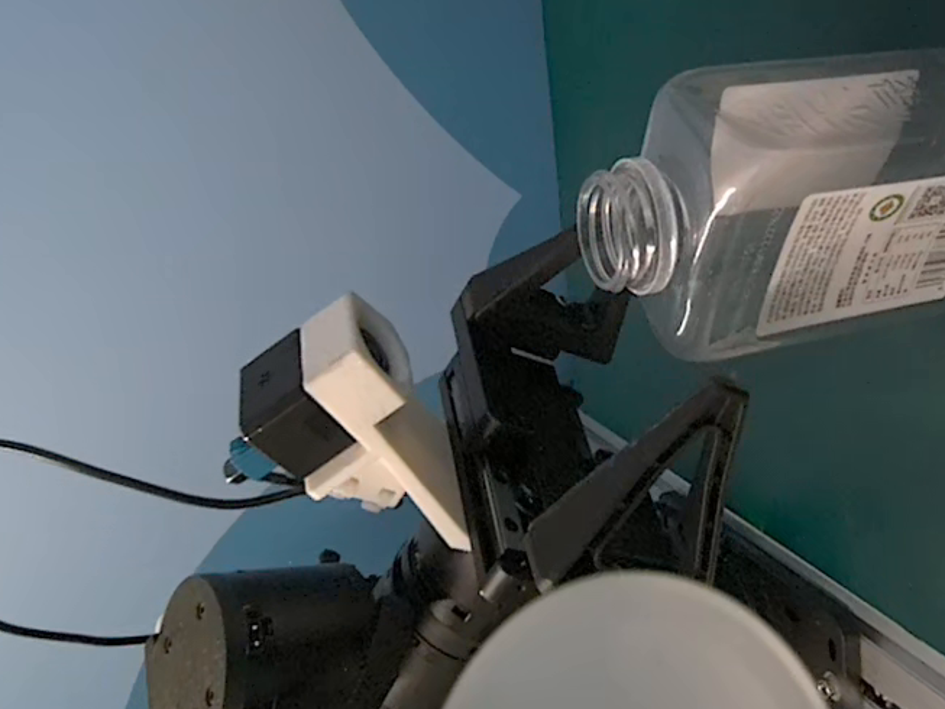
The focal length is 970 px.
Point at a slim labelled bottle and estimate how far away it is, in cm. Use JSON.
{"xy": [822, 196], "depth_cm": 30.8}
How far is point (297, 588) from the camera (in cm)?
33.7
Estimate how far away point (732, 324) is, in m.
0.334
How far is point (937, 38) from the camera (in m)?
0.380
